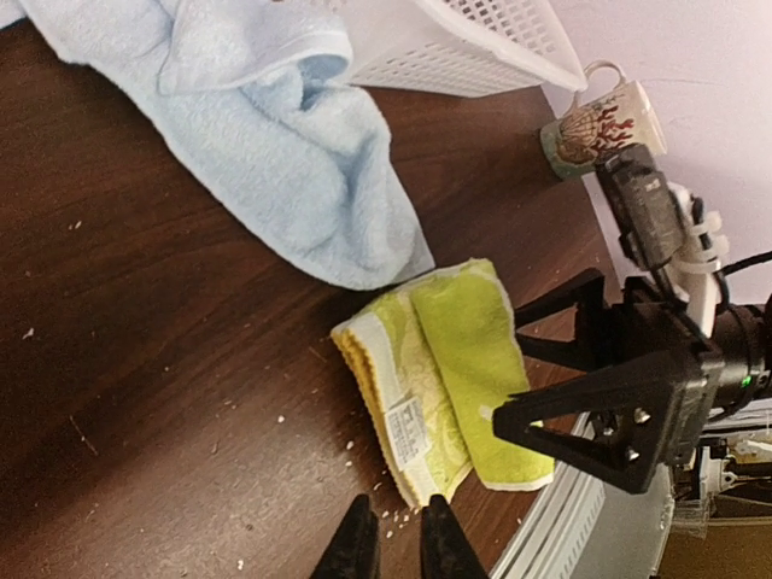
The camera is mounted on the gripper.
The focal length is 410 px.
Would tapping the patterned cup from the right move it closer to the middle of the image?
Yes.
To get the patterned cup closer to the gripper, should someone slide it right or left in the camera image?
Left.
